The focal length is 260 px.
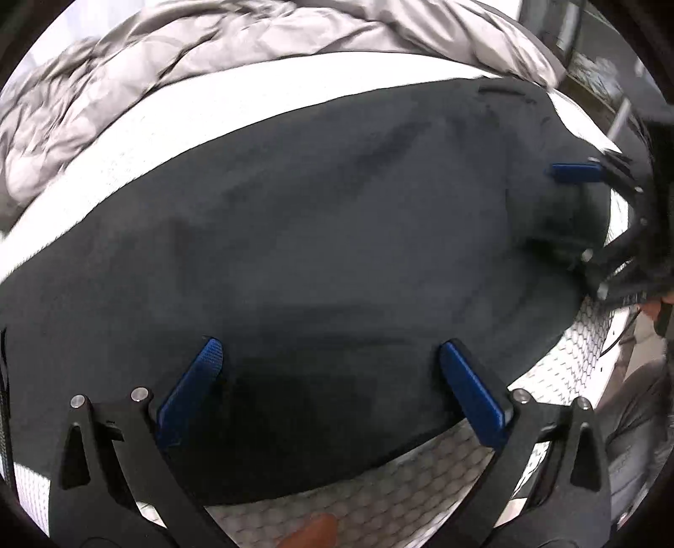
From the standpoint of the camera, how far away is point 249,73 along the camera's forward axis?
41.2 centimetres

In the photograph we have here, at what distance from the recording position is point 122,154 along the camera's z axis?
278 millimetres

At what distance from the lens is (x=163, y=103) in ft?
1.216

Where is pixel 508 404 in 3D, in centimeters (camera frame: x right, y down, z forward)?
(5.6, 4.3, 6.0)

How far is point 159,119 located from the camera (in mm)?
330

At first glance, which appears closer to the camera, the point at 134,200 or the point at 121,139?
the point at 134,200

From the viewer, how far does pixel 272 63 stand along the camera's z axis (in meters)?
0.437

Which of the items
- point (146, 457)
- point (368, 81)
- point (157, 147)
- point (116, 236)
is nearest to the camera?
point (146, 457)

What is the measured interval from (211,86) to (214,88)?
0.022 m

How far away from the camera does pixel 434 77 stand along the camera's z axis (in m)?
0.399

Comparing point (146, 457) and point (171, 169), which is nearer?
point (146, 457)

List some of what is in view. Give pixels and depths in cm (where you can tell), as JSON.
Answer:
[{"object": "dark navy pants", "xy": [316, 253]}, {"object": "crumpled grey duvet", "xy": [169, 76], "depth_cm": 42.6}, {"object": "white mattress", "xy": [379, 506]}]

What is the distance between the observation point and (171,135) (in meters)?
0.290

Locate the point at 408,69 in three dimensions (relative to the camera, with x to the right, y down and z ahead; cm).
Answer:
(16.2, -41.4, 41.7)

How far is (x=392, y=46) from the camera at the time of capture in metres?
0.497

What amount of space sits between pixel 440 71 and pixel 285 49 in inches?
14.33

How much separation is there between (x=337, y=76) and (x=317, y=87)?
0.065m

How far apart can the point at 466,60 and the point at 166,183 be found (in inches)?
30.42
